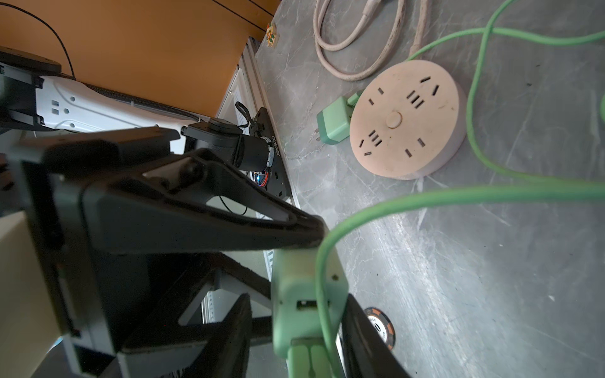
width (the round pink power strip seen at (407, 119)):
10.0 cm
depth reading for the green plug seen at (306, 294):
7.4 cm
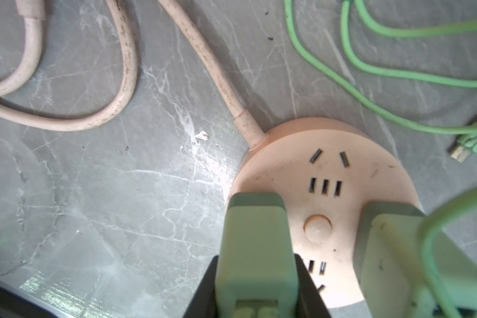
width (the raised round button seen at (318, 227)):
1.4 cm
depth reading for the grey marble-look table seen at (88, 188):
15.7 cm
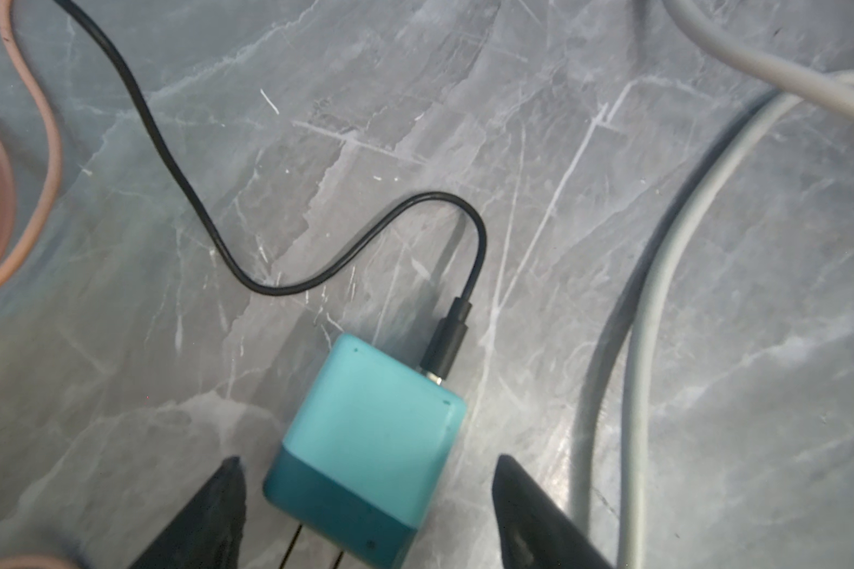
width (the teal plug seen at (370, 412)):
4.0 cm
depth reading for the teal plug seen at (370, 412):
9.5 cm
